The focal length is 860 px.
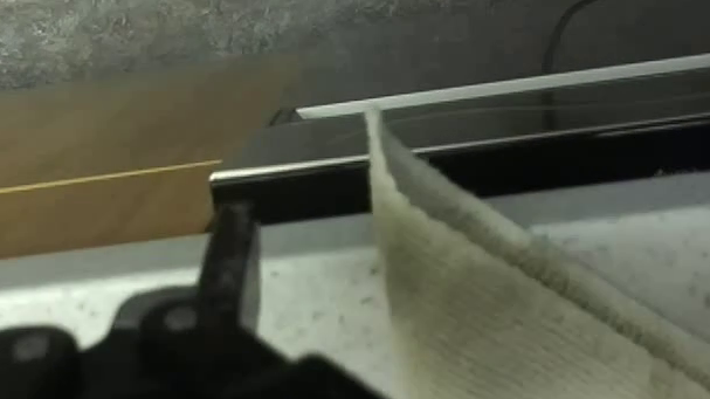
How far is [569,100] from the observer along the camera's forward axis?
29.5 centimetres

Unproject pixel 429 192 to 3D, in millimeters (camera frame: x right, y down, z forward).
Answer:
(16, -2, 191)

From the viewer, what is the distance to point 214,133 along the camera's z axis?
1.526 feet

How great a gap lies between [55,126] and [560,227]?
49.9cm

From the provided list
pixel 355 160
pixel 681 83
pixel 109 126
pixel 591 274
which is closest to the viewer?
pixel 591 274

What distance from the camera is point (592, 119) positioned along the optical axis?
26.1 cm

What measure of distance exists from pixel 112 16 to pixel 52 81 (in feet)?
0.400

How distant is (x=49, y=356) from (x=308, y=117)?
0.245 m

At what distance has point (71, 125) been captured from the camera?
615 millimetres

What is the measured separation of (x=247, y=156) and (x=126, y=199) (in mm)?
90

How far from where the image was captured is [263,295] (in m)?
0.198

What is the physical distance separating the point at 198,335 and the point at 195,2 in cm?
100.9

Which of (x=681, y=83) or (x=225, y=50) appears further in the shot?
(x=225, y=50)

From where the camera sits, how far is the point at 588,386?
0.638 feet

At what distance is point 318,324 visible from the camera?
0.198 m

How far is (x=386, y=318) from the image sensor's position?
0.197 meters

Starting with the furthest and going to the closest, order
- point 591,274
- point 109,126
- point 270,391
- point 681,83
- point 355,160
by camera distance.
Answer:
1. point 109,126
2. point 681,83
3. point 355,160
4. point 591,274
5. point 270,391

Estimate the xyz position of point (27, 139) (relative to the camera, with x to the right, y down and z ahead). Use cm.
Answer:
(-21.8, -4.0, 56.2)

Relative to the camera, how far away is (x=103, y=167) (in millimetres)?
420

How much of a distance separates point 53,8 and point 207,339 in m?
1.075

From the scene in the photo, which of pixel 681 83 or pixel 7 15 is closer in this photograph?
pixel 681 83

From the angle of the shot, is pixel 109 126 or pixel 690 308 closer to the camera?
pixel 690 308

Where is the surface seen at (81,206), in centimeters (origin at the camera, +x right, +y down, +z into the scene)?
(-11.1, 0.3, 34.4)
